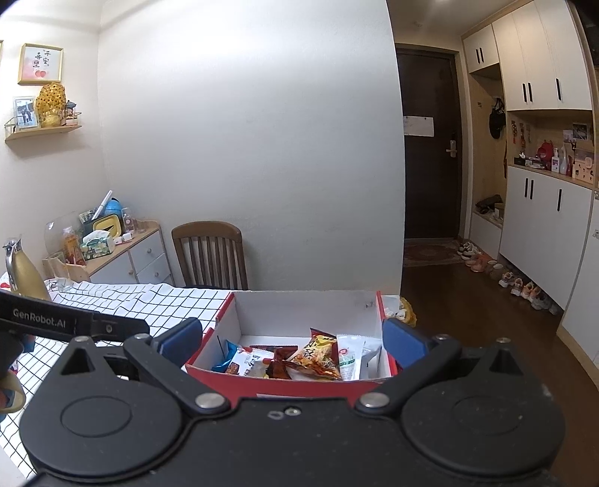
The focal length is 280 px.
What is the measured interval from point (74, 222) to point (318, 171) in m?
1.241

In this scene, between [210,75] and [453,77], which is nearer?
[210,75]

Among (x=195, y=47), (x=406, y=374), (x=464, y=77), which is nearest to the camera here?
(x=406, y=374)

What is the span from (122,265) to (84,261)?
7.63 inches

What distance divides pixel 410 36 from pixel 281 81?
2.032 meters

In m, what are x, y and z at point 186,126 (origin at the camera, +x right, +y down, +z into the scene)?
(-0.533, -0.639, 1.205)

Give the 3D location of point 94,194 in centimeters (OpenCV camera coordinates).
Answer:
(-112.4, -34.6, 124.7)

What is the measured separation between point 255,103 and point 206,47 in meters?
0.417

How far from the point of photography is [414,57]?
2148 mm

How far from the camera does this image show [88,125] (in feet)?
3.681

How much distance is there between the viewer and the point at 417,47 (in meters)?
2.034

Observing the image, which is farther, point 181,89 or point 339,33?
point 181,89

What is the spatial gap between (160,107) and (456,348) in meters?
1.541

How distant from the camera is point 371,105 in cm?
108.9

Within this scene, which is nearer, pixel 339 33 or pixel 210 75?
pixel 339 33

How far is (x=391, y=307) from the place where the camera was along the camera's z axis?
4.288 feet

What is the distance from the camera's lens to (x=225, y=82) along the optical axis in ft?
3.636

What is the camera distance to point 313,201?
4.248 feet

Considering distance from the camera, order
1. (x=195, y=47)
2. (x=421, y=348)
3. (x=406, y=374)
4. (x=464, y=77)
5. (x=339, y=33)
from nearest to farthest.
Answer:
1. (x=406, y=374)
2. (x=421, y=348)
3. (x=339, y=33)
4. (x=195, y=47)
5. (x=464, y=77)

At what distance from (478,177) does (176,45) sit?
2859 mm

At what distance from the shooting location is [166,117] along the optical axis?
1.190m

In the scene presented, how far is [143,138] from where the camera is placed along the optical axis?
124.0cm

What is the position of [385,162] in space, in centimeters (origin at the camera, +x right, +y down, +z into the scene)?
(42.0, -42.9, 118.4)
